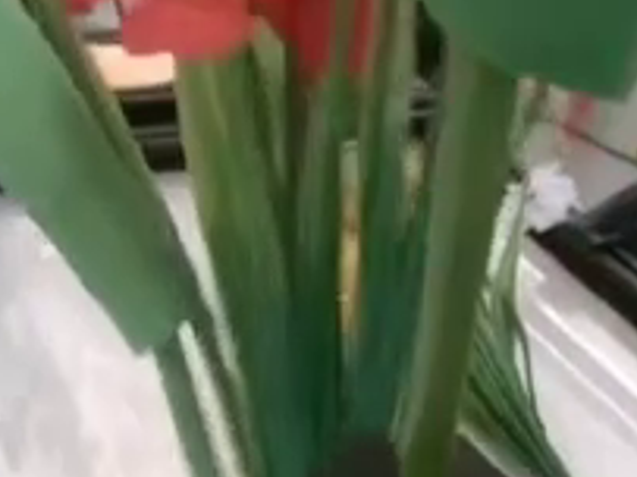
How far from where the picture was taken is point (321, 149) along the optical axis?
0.424 feet

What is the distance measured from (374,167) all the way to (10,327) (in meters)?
0.346

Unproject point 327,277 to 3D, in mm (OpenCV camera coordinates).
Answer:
(1, 5, 129)

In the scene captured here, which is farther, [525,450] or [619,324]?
[619,324]

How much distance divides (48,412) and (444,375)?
335 mm

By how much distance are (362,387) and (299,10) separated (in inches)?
1.91

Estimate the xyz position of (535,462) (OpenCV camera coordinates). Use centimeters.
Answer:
(8.8, 9.1, 40.4)

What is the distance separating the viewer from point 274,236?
5.20 inches

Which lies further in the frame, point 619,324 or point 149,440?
point 619,324

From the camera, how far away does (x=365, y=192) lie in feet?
0.416

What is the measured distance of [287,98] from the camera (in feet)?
0.433

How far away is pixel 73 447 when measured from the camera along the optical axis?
0.385m

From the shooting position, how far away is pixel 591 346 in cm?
49.8

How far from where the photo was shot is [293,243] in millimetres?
131

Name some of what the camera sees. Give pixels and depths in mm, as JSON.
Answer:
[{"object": "green stem", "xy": [447, 337], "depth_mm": 90}]

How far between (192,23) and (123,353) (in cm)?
32.0

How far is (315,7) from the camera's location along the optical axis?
130 millimetres
